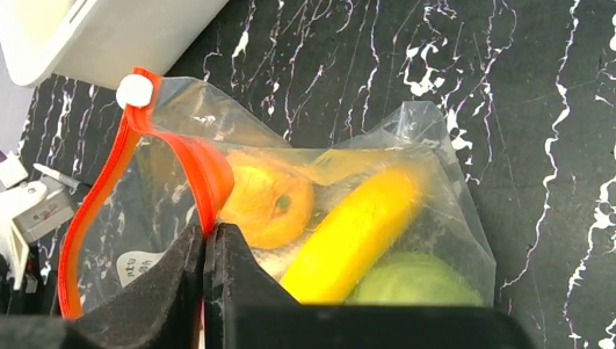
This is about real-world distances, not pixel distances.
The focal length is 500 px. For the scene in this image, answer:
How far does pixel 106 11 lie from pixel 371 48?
0.735ft

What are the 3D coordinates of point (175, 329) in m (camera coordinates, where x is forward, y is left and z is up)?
(0.079, 0.021, -0.025)

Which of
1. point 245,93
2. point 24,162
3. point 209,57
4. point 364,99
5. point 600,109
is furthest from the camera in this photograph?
point 24,162

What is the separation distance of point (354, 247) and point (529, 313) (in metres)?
0.124

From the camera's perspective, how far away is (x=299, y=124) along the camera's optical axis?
0.436 m

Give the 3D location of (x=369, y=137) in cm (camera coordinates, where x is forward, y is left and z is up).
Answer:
(39.7, -4.5, 2.8)

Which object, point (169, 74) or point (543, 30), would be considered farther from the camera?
point (169, 74)

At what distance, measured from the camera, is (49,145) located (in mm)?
636

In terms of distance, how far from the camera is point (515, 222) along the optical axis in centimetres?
33.8

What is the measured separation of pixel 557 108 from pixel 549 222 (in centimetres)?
7.2

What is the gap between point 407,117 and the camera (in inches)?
15.17

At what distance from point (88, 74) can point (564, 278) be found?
419 millimetres

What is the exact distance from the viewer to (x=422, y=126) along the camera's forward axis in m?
0.378

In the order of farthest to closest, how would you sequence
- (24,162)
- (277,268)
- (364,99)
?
1. (24,162)
2. (364,99)
3. (277,268)

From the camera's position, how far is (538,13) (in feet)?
1.171

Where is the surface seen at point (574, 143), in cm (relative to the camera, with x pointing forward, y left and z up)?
(33.1, -16.0, 1.9)

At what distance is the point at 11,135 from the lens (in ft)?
2.274

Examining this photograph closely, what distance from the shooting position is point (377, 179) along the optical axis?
29.7 centimetres

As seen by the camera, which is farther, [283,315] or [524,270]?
[524,270]

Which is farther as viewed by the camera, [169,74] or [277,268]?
[169,74]

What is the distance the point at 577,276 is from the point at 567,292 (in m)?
0.011

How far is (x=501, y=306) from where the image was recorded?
33.2 cm
